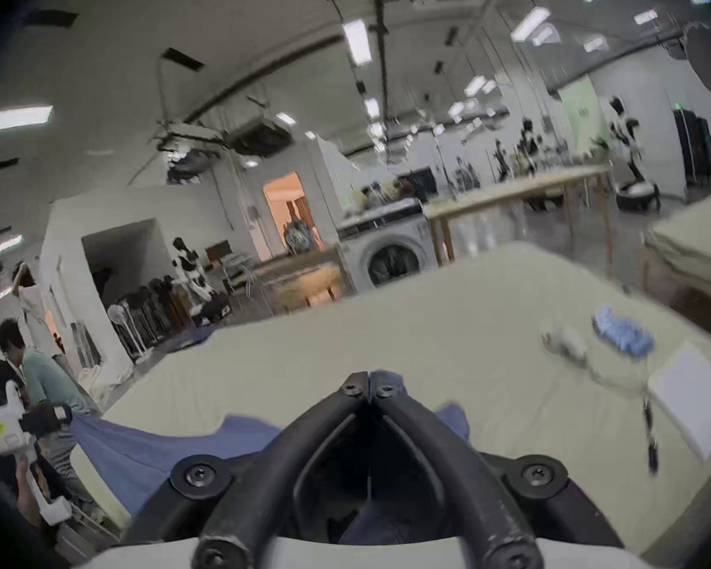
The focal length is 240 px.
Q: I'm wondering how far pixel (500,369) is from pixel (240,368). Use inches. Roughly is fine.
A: Approx. 33 inches
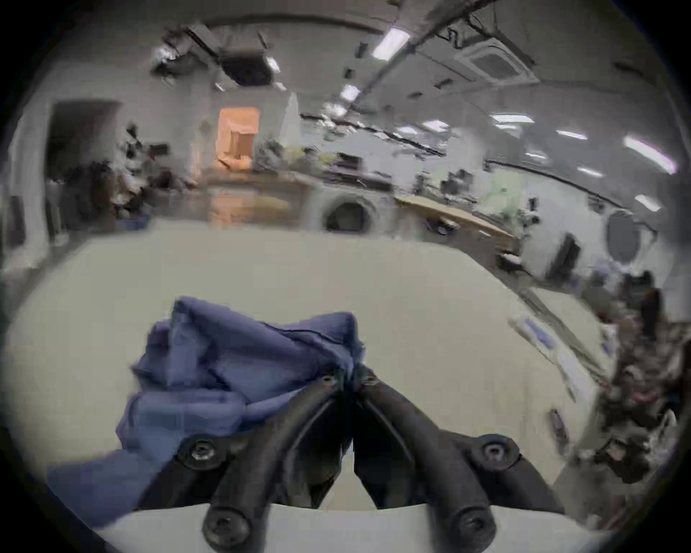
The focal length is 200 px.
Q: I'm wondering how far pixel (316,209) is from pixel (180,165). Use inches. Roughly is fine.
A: Approx. 215 inches
